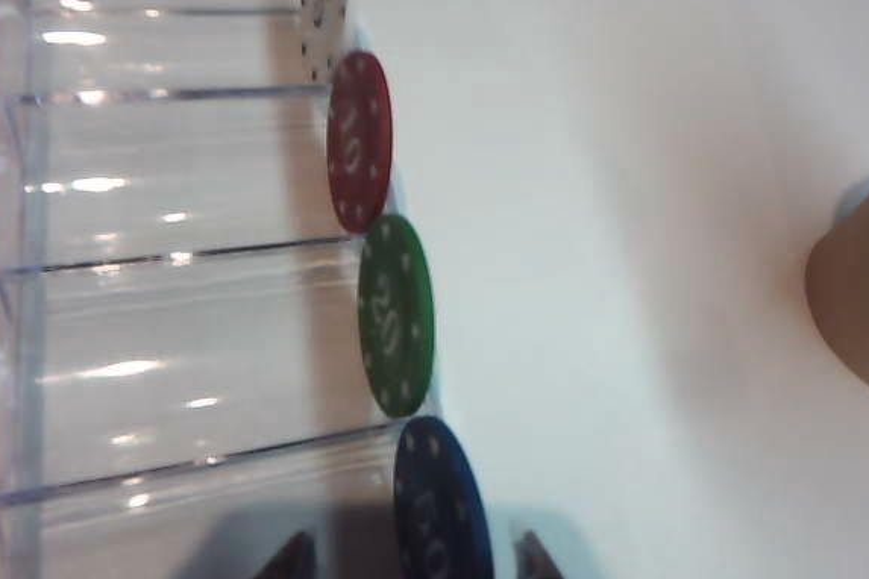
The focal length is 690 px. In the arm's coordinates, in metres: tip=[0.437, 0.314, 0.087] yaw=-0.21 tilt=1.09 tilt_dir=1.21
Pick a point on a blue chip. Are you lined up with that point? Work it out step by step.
Blue chip: pixel (440, 523)
Spot straight below the gripper: (381, 557)
Gap right in the picture ≈ 0.006 m
Gap up in the picture ≈ 0.002 m
Picture right, in the arm's axes = (cos(yaw), sin(yaw)) = (cos(-0.21), sin(-0.21)) = (0.978, -0.208)
Picture up, in the arm's axes = (-sin(yaw), cos(yaw)) = (0.208, 0.978)
Move = gap right × picture right + gap up × picture up = 0.006 × (0.978, -0.208) + 0.002 × (0.208, 0.978) = (0.006, 0.001) m
Target = tip + move = (0.437, 0.314) + (0.006, 0.001) = (0.443, 0.315) m
Distance to move = √(0.006² + 0.001²) = 0.006 m
Lined up (within 0.02 m)? 0.006 < 0.02, so yes
